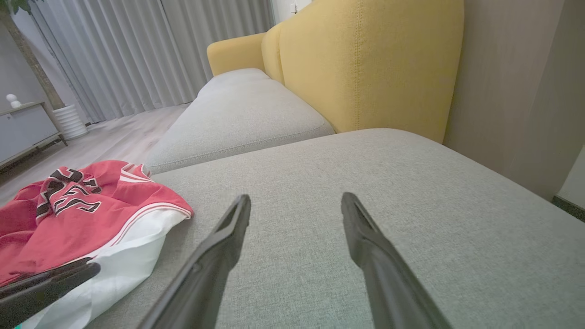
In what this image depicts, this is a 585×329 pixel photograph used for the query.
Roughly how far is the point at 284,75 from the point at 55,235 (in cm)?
143.1

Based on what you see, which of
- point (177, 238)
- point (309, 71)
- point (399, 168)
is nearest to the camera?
point (177, 238)

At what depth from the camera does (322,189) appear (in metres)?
0.29

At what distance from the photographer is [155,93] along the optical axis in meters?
3.28

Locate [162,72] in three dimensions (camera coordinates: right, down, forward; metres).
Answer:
(-1.843, -1.567, 3.135)

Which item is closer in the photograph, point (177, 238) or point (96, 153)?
point (177, 238)

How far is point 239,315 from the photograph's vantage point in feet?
0.56

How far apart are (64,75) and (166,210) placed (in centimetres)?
421.1

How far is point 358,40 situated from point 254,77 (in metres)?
1.33

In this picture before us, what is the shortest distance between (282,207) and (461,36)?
617 mm

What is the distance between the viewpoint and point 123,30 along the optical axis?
280.1cm

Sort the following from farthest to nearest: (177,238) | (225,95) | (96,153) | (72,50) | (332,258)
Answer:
1. (72,50)
2. (96,153)
3. (225,95)
4. (177,238)
5. (332,258)

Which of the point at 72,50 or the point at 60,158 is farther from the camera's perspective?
the point at 72,50

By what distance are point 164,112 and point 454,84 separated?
11.023ft

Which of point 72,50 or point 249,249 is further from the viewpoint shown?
point 72,50

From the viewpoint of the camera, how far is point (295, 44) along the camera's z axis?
102.1 cm

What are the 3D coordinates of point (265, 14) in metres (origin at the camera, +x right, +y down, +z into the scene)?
(-0.395, -2.382, 3.134)

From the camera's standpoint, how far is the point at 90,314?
180 mm

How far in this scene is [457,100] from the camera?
1.944 ft

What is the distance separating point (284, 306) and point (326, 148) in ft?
0.94

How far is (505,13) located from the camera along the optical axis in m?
0.42

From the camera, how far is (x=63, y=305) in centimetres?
18.4

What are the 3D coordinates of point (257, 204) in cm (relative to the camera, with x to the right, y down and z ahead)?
(-4.3, 2.7, 27.8)
